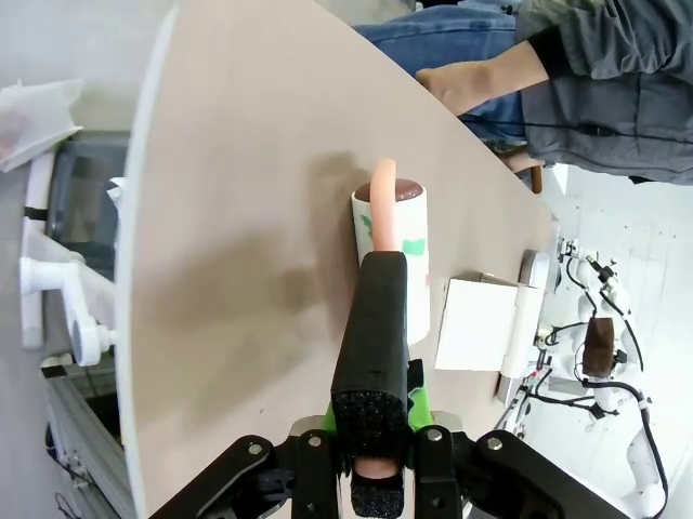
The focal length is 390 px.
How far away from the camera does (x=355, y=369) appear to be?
10.2 cm

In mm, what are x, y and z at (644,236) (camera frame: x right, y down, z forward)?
(2762, -270, 2889)

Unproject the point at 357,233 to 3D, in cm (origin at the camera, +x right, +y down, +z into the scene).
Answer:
(0.7, -1.9, 23.5)

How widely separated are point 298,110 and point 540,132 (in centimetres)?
55.6

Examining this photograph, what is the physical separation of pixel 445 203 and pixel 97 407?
83.5cm

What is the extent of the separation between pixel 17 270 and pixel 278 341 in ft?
2.754

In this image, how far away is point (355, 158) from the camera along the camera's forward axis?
238mm

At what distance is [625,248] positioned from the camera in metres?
3.017

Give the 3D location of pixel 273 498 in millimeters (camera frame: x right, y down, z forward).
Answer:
(-20, 64, 93)

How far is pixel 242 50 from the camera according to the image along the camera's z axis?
155 mm

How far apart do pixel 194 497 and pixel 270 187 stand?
0.473ft

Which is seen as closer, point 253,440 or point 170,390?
point 253,440

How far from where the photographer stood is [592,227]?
3.223 meters

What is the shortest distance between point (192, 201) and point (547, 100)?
57.9 cm

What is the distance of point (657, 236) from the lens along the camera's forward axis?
9.192 feet

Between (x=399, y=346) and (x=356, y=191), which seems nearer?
(x=399, y=346)

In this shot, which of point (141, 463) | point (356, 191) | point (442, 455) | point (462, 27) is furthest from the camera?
point (462, 27)

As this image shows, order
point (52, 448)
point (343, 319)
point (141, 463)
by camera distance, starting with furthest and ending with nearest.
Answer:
point (52, 448)
point (343, 319)
point (141, 463)

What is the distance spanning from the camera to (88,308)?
267 mm

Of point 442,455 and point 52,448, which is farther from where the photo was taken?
point 52,448

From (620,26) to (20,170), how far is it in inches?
43.74

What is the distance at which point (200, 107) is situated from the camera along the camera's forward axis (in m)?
0.146

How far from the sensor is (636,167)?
53.4 cm
